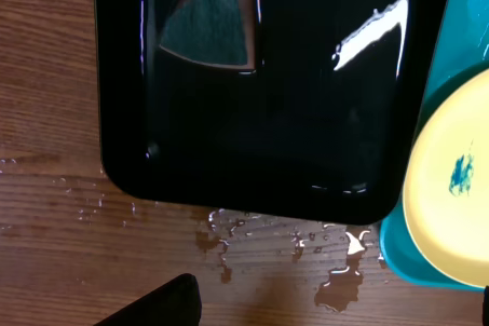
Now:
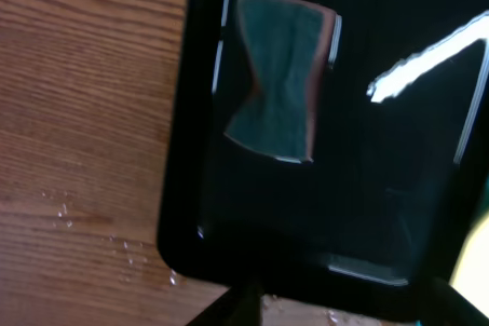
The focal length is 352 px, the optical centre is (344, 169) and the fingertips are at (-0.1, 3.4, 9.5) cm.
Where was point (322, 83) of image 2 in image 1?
out of view
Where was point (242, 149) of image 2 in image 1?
[180, 60]
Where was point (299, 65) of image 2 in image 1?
out of view
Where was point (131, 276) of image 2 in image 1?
[90, 215]
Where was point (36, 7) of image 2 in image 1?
out of view
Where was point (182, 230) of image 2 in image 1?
[131, 151]
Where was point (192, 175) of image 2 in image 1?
[134, 96]
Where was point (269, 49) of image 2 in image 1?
out of view
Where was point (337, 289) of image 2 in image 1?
[298, 200]
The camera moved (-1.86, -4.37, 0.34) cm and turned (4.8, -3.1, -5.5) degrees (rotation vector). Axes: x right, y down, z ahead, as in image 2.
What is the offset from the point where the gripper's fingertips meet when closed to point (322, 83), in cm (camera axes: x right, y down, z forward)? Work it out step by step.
Match in image 1: out of view, so can't triangulate
Depth by eye ≈ 22.3 cm
Right of the camera = (x − centre x) × depth / focal length = (322 − 344) × 22.3 / 352 = -1.4 cm
Down from the camera = (y − centre y) × depth / focal length = (83 − 169) × 22.3 / 352 = -5.4 cm
Offset = (right, down, depth) − fingertips = (-1.4, -5.4, 22.3) − (-0.1, 3.4, 9.5) = (-1.3, -8.8, 12.8) cm
If I closed now, would that point be between the fingertips? no
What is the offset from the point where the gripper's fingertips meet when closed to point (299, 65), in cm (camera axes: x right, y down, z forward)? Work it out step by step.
Match in image 1: out of view, so can't triangulate
Depth by eye ≈ 20.3 cm
Right of the camera = (x − centre x) × depth / focal length = (299 − 344) × 20.3 / 352 = -2.6 cm
Down from the camera = (y − centre y) × depth / focal length = (65 − 169) × 20.3 / 352 = -6.0 cm
Offset = (right, down, depth) − fingertips = (-2.6, -6.0, 20.3) − (-0.1, 3.4, 9.5) = (-2.5, -9.4, 10.8) cm
If I closed now, would that point be between the fingertips? no
